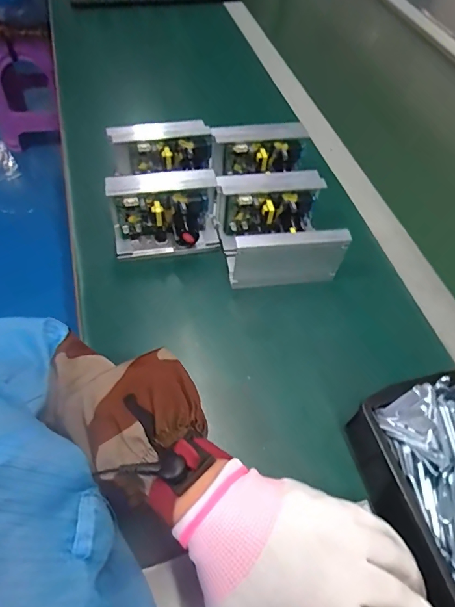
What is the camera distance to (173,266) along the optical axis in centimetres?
52.7

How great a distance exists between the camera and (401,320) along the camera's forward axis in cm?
47.0

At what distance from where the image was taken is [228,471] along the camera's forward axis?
0.801ft

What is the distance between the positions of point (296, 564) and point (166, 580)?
0.476ft

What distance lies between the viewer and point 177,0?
2.913 ft

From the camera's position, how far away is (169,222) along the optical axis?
49.8 cm

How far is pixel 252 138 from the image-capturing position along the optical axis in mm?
524

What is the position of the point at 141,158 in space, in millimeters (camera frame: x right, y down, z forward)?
(-115, -193, 535)

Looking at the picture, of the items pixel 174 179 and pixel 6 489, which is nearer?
pixel 6 489

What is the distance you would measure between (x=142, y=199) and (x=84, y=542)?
1.151ft

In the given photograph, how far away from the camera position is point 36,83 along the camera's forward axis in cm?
185.6

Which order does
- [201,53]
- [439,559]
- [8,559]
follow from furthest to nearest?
[201,53] > [439,559] > [8,559]

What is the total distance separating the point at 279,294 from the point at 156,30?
83.7 cm

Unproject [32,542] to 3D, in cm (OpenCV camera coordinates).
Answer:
(-10.4, 12.8, 21.4)

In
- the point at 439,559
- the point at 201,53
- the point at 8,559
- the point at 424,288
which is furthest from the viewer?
the point at 201,53

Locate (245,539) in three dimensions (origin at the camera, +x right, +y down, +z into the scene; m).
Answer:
(0.010, 0.128, 0.218)

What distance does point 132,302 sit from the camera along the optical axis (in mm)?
563

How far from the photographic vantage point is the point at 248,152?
0.537 m

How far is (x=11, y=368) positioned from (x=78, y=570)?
0.143 metres

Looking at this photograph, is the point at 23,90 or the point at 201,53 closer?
the point at 201,53

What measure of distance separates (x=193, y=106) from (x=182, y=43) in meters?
0.270

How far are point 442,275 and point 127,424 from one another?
2.637 feet
